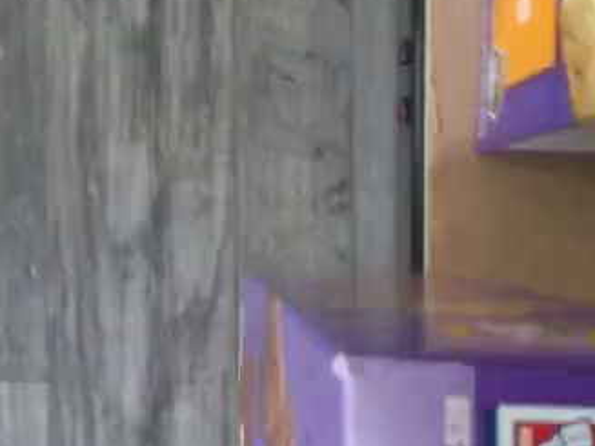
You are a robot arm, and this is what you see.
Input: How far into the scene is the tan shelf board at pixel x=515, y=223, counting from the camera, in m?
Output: Roughly 0.377 m.
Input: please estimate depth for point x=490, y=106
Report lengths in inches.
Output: Roughly 14.1 in.
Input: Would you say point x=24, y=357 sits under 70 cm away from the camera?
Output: Yes.
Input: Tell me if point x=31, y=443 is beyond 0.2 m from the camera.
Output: Yes.
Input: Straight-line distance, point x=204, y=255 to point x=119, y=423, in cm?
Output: About 7.5 cm, straight-line.
